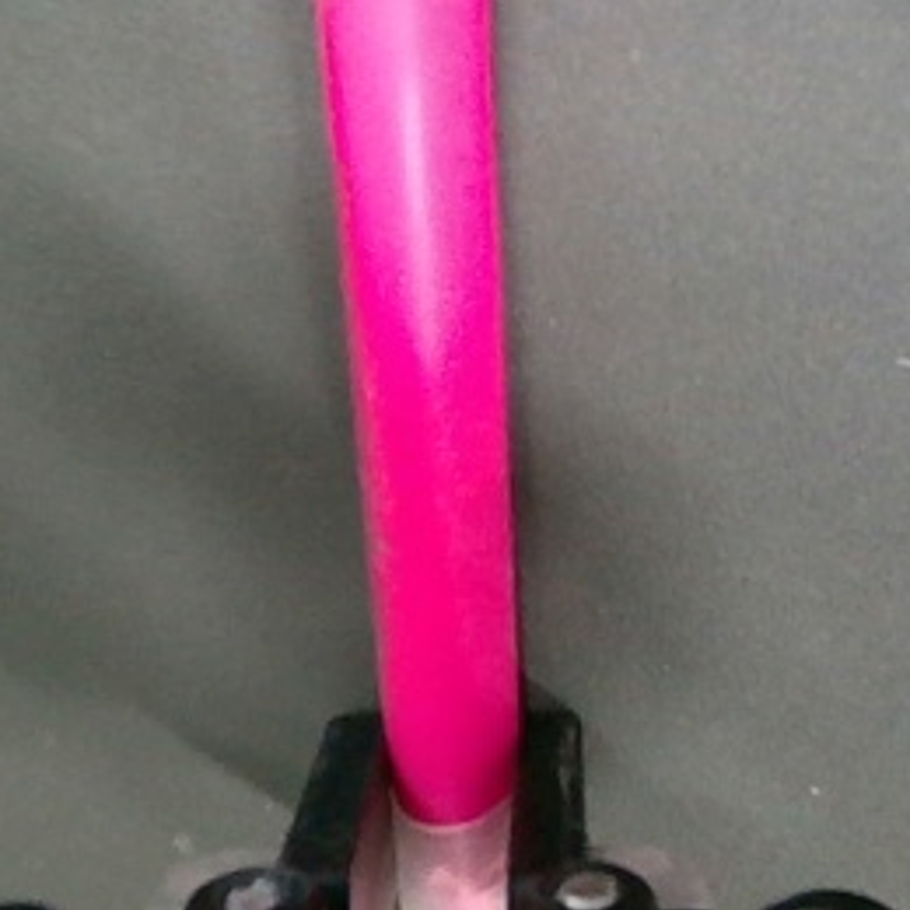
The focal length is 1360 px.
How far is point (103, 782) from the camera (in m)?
0.167
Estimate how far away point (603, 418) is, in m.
0.145
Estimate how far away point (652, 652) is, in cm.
15.4
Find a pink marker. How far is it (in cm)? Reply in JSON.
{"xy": [404, 15], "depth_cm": 11.5}
